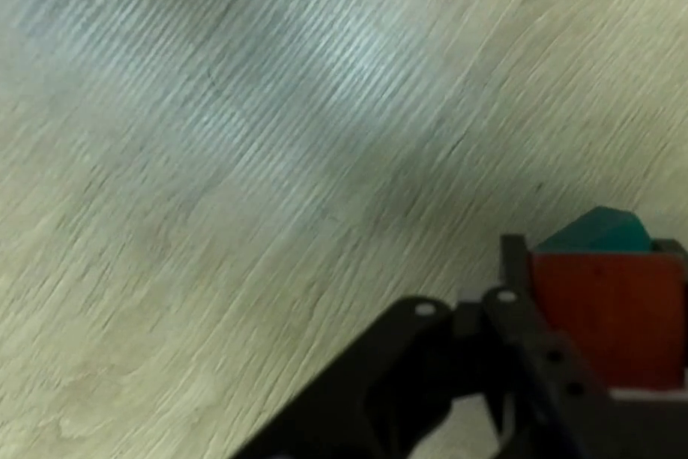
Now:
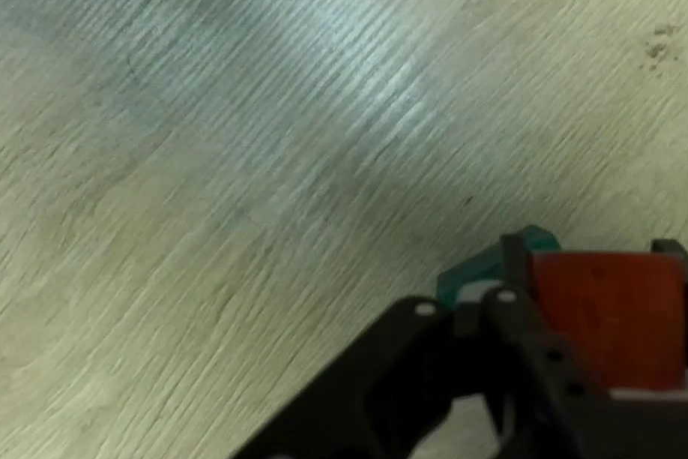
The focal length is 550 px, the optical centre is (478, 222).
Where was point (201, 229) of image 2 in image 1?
[290, 231]
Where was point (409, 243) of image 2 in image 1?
[486, 231]
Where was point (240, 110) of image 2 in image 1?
[319, 115]
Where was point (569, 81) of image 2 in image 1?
[626, 67]
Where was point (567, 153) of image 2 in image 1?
[628, 135]
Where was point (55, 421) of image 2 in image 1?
[165, 421]
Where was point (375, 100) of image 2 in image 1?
[445, 97]
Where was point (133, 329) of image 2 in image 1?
[232, 330]
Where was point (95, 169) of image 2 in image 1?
[185, 181]
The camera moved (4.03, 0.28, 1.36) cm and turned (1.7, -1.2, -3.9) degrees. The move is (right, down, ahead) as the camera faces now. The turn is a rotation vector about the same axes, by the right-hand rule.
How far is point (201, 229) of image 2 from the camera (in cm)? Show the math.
Same point in image 1: (290, 231)
Lens distortion: small
With the camera's turn undone = (290, 231) rotated by (-1.7, 1.2, 3.9) degrees = (302, 235)
Parallax in x = 302 - 201 = 101 px
Pixels from centre = 302 - 478 = -176 px
Depth = (focal length * move right - pixels from centre * move ahead) / parallax = (550 * 4.03 - (-176) * 1.36) / 101 = (2216.5 - (-239.36)) / 101 = 2455.86 / 101 = 24.3 cm
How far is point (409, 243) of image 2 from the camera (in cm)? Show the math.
Same point in image 1: (486, 231)
Lens distortion: small
With the camera's turn undone = (486, 231) rotated by (-1.7, 1.2, 3.9) degrees = (496, 248)
Parallax in x = 496 - 409 = 87 px
Pixels from centre = 496 - 478 = 18 px
Depth = (focal length * move right - pixels from centre * move ahead) / parallax = (550 * 4.03 - 18 * 1.36) / 87 = (2216.5 - 24.48) / 87 = 2192.02 / 87 = 25.2 cm
